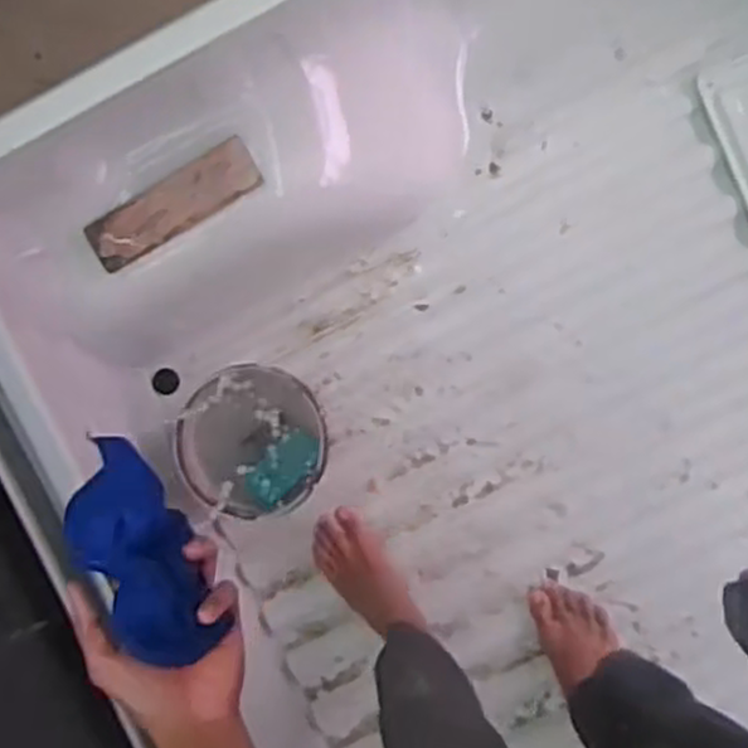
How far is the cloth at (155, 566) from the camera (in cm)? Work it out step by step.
Edges: (91, 438), (199, 658)
True size ≈ 17.3 cm
Apparent size = √((199 - 91)² + (658 - 438)²) = 245 px
Focal length ≈ 960 px
Depth = focal length × true size / apparent size = 960 × 17.3 / 245 = 67.8 cm
